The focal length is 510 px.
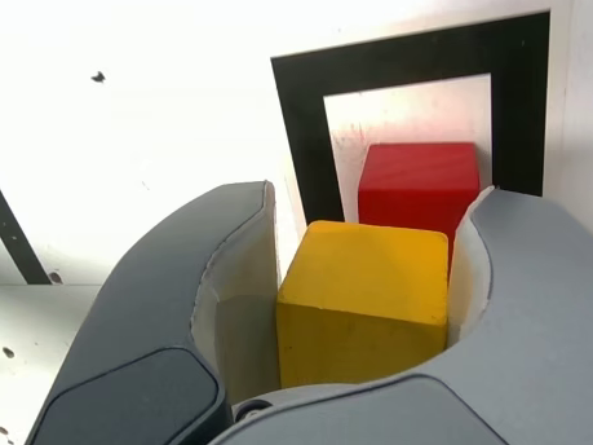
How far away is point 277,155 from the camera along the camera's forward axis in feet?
0.720

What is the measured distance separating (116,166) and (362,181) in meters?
0.129

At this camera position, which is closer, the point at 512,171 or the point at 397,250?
the point at 397,250

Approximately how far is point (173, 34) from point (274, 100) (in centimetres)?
4.8

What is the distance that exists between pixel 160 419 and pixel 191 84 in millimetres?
172

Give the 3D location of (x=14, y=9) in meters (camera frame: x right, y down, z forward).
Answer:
(-0.122, -0.092, 0.213)

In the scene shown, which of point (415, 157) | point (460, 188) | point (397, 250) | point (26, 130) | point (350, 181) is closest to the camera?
point (397, 250)

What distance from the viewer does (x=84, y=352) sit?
0.074 m

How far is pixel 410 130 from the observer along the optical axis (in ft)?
0.656

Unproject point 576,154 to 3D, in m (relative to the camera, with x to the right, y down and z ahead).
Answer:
(0.103, -0.025, 0.190)

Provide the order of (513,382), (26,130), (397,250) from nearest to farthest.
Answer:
(513,382) → (397,250) → (26,130)

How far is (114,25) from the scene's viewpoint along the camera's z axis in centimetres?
20.6

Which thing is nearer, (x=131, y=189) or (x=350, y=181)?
(x=350, y=181)

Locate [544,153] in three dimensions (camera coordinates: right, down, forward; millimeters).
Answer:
(93, -26, 193)

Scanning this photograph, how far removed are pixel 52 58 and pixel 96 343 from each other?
0.619ft

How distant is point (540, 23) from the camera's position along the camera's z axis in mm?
172

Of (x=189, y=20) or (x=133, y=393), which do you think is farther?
(x=189, y=20)

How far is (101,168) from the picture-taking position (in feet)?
0.806

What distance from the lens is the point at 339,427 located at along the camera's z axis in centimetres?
5.8

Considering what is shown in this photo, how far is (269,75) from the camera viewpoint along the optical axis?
20.2 centimetres

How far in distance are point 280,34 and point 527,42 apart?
8.7cm

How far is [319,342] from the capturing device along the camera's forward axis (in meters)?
0.118

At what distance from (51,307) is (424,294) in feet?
0.900
